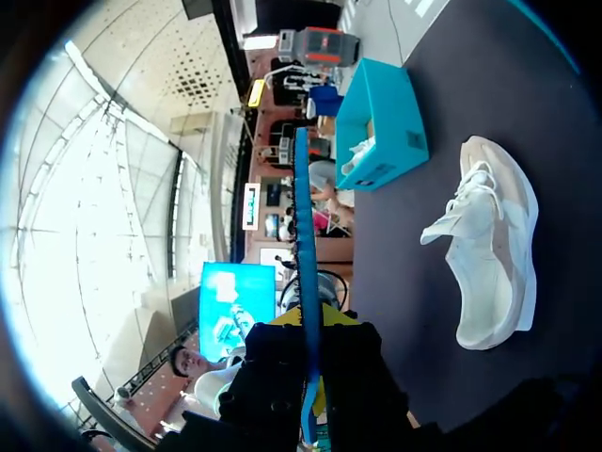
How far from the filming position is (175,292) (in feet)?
16.772

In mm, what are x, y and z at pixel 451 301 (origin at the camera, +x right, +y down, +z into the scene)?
(265, 136, 299)

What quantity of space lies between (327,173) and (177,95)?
6.428 meters

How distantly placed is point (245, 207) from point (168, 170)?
10.398 feet

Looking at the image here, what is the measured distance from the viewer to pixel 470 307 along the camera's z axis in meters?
0.179

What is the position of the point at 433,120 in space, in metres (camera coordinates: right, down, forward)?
(0.267, -0.250, 0.335)

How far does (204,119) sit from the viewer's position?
508.1 cm

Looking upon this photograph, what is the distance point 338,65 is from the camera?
9.646 feet

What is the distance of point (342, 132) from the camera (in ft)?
2.379

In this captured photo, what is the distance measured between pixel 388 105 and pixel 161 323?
266.63 inches

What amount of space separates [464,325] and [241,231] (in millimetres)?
7469

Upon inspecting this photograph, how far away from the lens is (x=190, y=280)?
18.722 ft

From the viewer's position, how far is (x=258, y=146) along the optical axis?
669.3 cm

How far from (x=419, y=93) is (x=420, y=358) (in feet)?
2.141

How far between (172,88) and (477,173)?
7.424m

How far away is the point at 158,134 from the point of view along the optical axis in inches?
167.94

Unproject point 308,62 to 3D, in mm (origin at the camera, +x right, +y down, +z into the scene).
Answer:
(-101, -3333, 2863)

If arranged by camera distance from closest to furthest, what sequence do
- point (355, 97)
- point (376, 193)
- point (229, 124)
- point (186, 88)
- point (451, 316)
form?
point (451, 316) < point (355, 97) < point (376, 193) < point (186, 88) < point (229, 124)

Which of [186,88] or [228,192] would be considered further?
[228,192]

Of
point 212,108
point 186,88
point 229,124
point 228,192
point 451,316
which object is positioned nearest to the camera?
point 451,316

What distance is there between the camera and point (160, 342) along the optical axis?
3.794m

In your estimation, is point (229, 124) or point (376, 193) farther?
point (229, 124)
